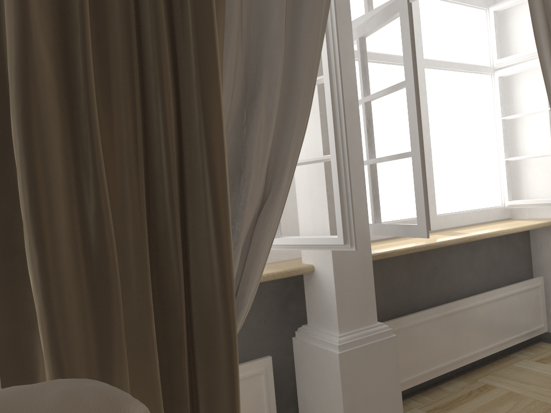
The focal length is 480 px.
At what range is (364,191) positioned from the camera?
1.89 m

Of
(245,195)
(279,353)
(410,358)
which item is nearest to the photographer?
(245,195)

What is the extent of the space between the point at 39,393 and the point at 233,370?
56 cm

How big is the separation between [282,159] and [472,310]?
1.85m

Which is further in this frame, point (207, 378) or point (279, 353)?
point (279, 353)

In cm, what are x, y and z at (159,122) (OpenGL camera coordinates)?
(-25, 18, -102)

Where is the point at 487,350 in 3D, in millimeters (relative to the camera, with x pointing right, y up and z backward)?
(1189, -812, -2681)

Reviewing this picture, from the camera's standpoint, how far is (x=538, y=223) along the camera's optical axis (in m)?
2.76

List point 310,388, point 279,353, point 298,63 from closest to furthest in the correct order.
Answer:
point 298,63 → point 310,388 → point 279,353

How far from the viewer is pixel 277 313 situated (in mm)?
2087

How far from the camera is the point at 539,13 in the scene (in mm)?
1943

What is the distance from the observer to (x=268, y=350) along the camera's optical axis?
2.06 metres

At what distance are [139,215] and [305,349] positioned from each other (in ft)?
3.69

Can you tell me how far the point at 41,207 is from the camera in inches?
32.1

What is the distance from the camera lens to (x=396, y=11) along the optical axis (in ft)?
5.99

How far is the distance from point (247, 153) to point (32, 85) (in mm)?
520

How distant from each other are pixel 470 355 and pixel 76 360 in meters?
2.31

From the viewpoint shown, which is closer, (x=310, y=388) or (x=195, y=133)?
(x=195, y=133)

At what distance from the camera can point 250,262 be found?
1.20 m

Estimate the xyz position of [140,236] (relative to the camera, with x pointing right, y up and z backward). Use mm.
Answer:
(-288, -65, -1021)

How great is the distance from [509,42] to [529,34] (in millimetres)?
132

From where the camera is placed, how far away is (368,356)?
1810 mm
